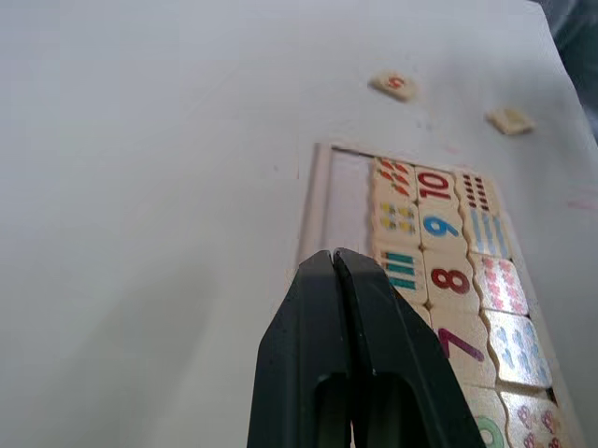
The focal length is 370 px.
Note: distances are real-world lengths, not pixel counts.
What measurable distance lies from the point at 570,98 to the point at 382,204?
30.1 cm

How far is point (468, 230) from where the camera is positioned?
219 millimetres

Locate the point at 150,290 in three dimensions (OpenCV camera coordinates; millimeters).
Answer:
(-66, 30, 163)

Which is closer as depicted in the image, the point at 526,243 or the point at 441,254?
the point at 441,254

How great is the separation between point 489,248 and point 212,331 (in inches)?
6.33

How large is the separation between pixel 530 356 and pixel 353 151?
0.16 m

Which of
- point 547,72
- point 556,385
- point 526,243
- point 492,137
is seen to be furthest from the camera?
point 547,72

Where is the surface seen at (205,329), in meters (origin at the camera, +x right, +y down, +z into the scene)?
(-0.040, 0.046, 0.156)

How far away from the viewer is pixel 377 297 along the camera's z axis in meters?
0.07

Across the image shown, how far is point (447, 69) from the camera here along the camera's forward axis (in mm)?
367

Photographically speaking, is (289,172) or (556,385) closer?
(556,385)

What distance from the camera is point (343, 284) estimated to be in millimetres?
80

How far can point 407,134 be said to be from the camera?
0.28m

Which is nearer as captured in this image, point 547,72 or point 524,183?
point 524,183

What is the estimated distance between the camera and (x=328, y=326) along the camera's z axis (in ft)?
0.21

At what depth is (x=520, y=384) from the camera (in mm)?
161

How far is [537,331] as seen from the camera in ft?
0.60

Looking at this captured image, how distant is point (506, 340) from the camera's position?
17.5 cm

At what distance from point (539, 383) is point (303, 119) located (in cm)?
20.9

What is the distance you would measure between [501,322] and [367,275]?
0.450 ft

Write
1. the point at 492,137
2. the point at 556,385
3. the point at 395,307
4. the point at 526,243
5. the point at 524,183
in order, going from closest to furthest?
the point at 395,307, the point at 556,385, the point at 526,243, the point at 524,183, the point at 492,137

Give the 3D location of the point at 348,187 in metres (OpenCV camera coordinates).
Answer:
(0.031, -0.022, 0.229)

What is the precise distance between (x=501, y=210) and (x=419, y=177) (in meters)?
0.06
